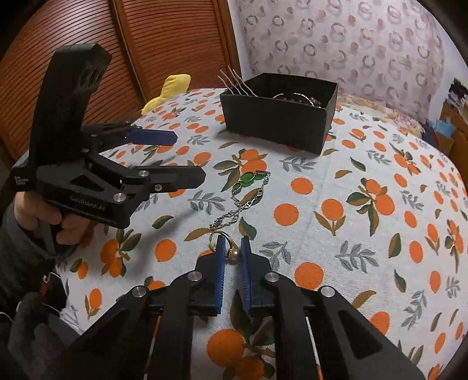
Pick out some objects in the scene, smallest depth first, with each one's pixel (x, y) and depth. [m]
1. black box: [305, 127], 0.165 m
2. yellow cloth: [173, 85], 0.526 m

